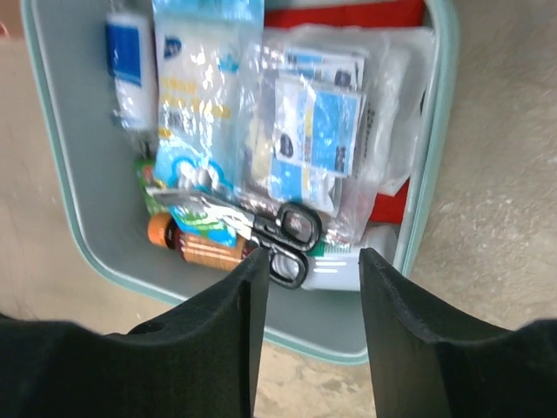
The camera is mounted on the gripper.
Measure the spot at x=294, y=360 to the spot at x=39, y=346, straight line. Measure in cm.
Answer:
36.9 cm.
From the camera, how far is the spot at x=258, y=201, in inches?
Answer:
10.3 in.
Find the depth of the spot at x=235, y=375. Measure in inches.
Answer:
3.7 in.
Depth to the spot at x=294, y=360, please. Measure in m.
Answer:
0.375 m.
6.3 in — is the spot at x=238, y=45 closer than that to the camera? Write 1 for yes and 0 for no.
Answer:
0
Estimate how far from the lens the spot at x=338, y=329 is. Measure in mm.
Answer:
251 mm.
